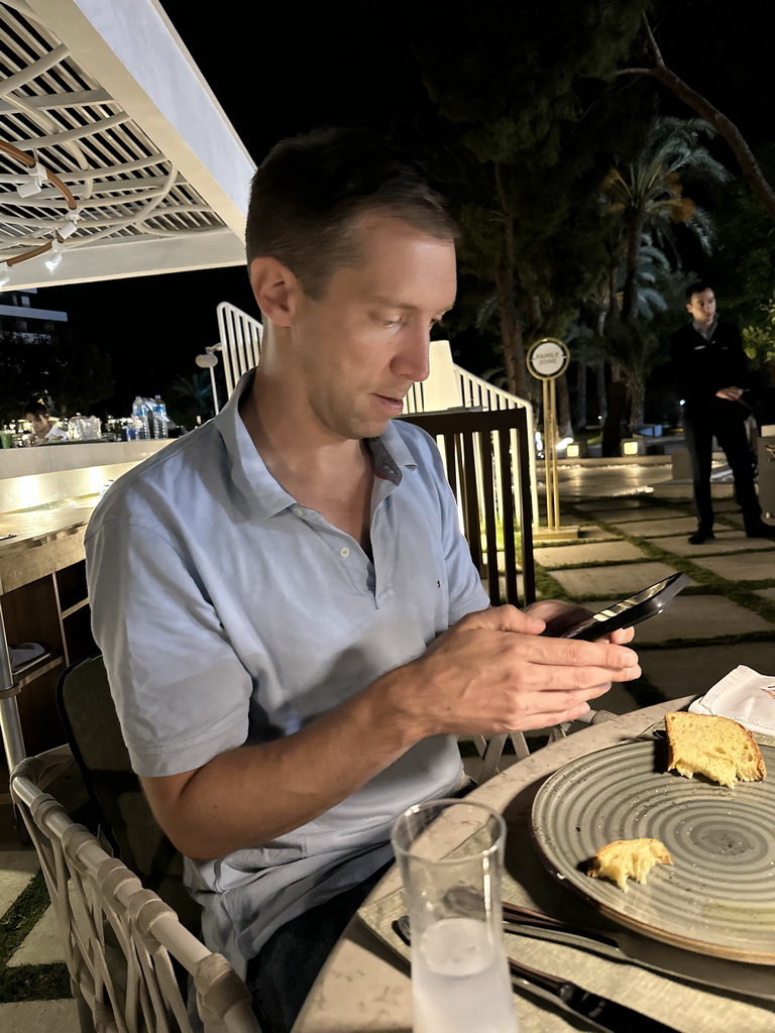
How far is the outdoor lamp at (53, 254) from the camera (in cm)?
606.6
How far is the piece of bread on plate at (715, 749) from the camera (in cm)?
91.5
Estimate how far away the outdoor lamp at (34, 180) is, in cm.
402.0
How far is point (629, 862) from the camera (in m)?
0.724
